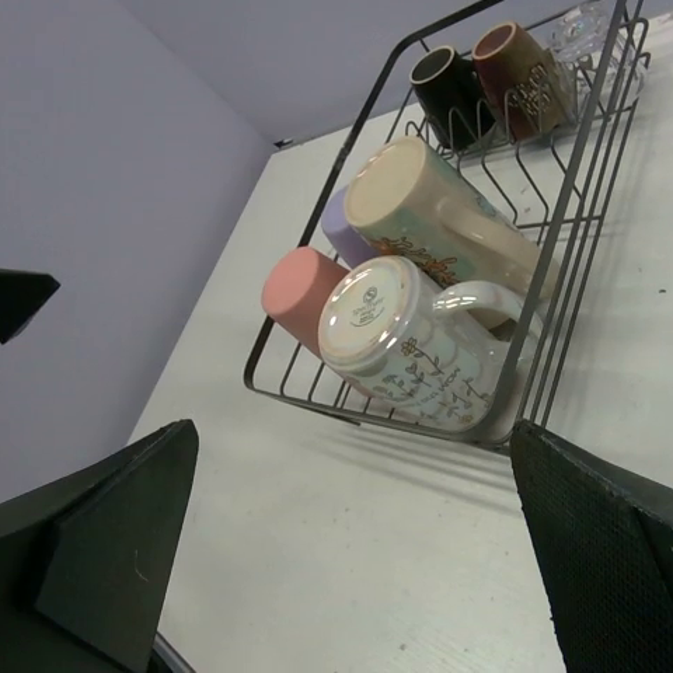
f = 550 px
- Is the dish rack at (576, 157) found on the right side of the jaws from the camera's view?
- Yep
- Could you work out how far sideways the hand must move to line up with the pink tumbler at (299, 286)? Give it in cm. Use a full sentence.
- With respect to the gripper tips, the lateral displacement of the pink tumbler at (299, 286) is 4.0cm left.
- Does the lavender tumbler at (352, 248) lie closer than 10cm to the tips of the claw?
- Nope
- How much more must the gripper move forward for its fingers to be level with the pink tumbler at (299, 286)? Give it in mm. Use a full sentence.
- The approach-axis offset between the TCP and the pink tumbler at (299, 286) is 207mm.
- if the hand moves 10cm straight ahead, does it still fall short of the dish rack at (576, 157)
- Yep
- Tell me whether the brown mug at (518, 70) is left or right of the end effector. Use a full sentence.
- The brown mug at (518, 70) is positioned to the gripper's right.
